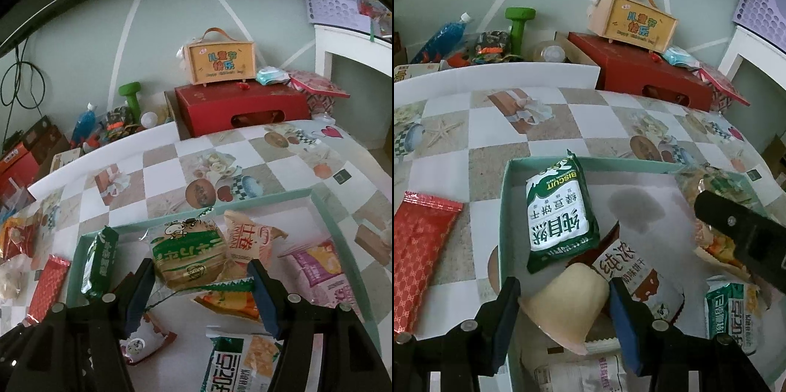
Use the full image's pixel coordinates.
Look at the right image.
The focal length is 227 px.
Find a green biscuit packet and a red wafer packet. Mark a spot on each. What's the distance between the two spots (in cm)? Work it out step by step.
Green biscuit packet: at (559, 215), depth ≈ 14.0 cm
Red wafer packet: at (406, 263), depth ≈ 13.1 cm
Difference across the image ≈ 11.3 cm
Depth difference = 14.0 - 13.1 = 0.9 cm
Straight-line distance = sqrt(difference across the image^2 + depth difference^2) = sqrt(11.3^2 + 0.9^2) = 11.3 cm
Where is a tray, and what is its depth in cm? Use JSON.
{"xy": [504, 230], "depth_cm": 14.2}
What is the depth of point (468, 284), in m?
0.14
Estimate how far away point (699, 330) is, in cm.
14.3
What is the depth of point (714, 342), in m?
0.06
